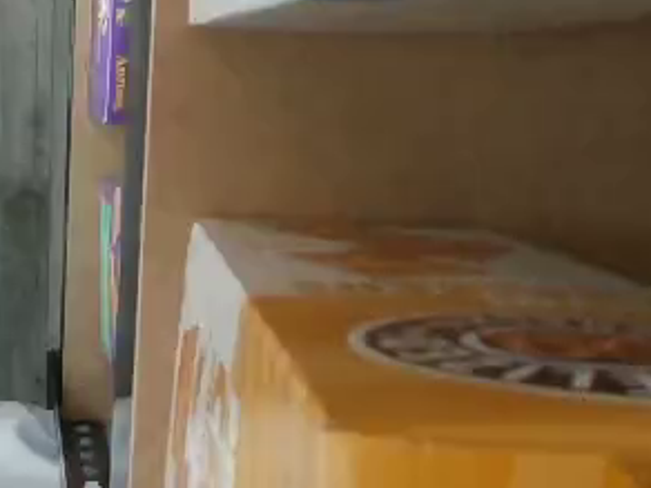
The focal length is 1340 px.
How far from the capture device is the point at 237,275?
0.228m

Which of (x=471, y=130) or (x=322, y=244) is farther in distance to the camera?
(x=471, y=130)

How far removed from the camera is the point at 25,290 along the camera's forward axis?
41.30 inches

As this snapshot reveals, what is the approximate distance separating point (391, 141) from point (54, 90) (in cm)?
74.6

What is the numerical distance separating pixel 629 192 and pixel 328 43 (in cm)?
8.7

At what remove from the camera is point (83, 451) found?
0.915 meters

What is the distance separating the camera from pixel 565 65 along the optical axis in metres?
0.342

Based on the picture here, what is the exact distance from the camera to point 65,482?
2.752 ft

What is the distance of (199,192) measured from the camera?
325 mm

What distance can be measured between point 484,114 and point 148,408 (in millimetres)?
111

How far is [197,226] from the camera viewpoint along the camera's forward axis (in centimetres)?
31.1

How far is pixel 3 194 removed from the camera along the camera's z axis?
3.401ft

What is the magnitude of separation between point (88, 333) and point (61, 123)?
17.0 centimetres

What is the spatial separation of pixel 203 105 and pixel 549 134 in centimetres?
8.8

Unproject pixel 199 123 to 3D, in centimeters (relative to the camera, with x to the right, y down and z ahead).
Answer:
(-3.0, -2.9, 32.3)

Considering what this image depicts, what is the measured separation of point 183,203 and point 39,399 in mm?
774

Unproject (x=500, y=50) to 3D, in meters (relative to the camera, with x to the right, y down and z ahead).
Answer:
(0.043, -0.048, 0.337)

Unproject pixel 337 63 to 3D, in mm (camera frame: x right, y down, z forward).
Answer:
(3, -44, 328)

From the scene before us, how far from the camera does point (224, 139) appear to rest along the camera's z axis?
1.064 ft
